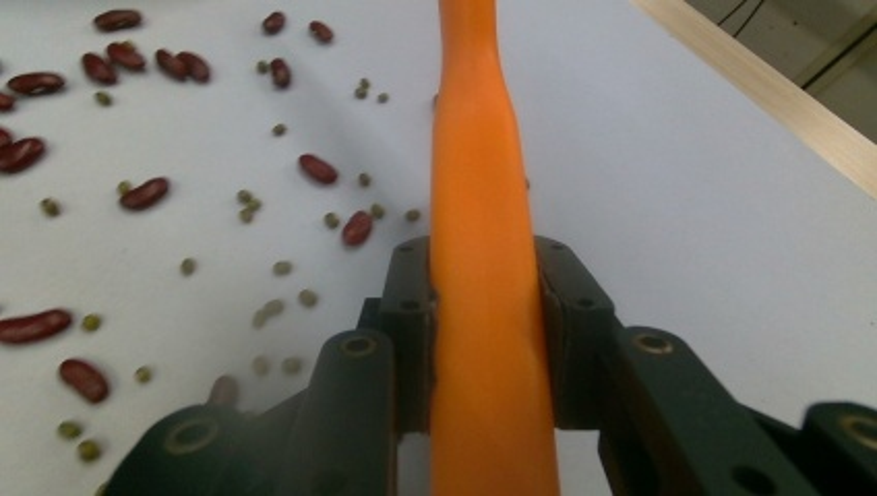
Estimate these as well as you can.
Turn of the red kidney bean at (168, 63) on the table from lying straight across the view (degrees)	28
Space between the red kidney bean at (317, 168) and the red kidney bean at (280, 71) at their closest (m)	0.041
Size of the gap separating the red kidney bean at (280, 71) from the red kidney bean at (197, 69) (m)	0.023
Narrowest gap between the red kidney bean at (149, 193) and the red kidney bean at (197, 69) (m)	0.052
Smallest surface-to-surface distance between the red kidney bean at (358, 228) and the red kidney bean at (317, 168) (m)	0.016
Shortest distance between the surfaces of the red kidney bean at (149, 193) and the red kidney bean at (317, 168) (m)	0.044
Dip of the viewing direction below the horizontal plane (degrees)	58
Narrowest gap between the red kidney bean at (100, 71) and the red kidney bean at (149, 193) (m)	0.052
